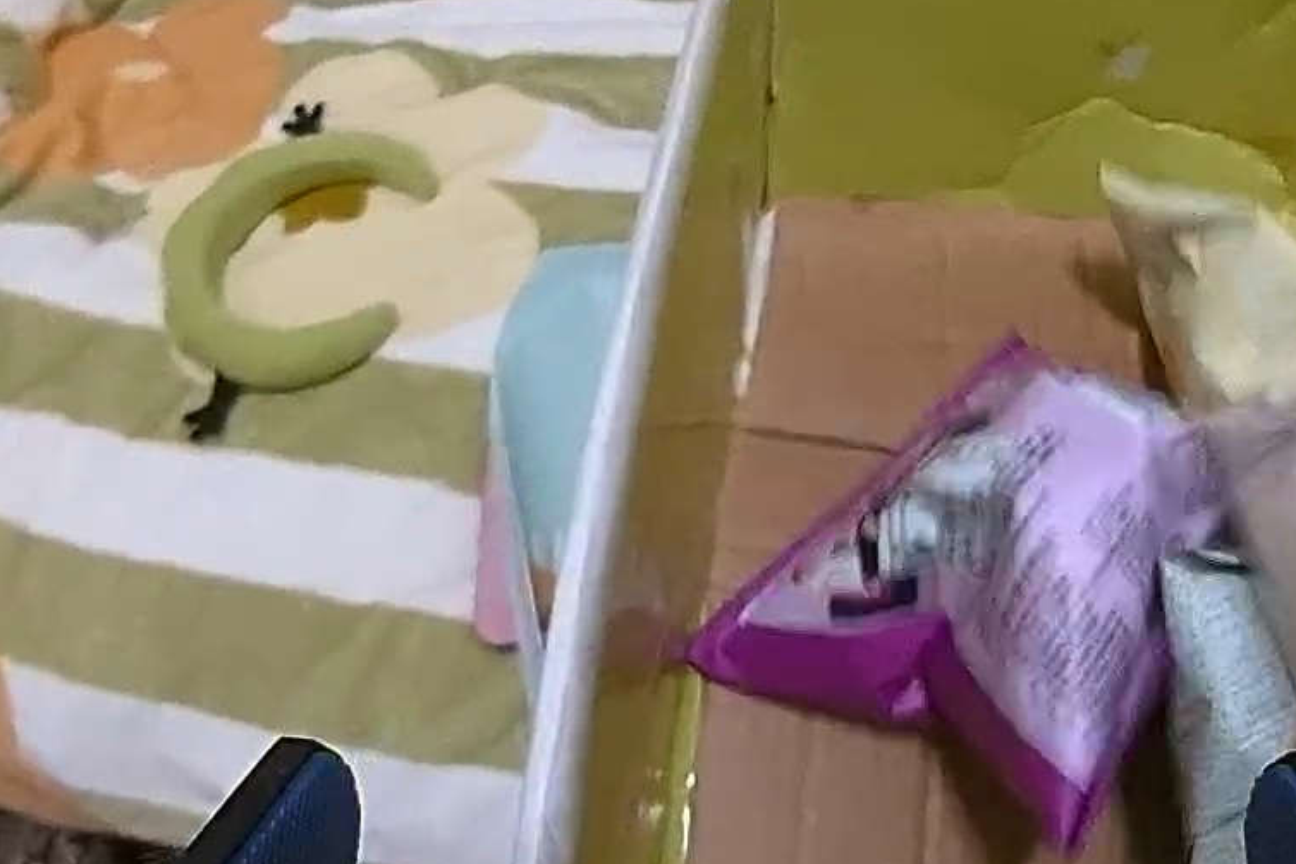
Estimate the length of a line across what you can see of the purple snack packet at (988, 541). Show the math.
Actual size ≈ 9.0 cm
Opposite edges: (898, 726), (1070, 374)
Apparent size = √((1070 - 898)² + (726 - 374)²) = 392 px
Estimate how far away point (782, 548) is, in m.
0.288
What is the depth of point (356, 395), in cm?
53.3
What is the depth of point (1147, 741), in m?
0.267
